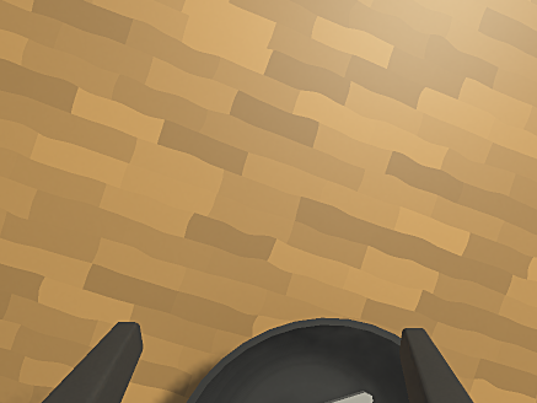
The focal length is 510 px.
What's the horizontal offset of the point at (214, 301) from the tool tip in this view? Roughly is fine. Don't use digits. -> Left by three centimetres
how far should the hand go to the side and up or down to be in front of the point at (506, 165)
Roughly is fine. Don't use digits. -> Right by eleven centimetres; up by one centimetre
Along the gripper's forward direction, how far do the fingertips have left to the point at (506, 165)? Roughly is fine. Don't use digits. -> Fourteen centimetres
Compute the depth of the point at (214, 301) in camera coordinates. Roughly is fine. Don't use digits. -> Twenty-four centimetres
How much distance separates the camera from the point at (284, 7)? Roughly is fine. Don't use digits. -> Twenty-three centimetres
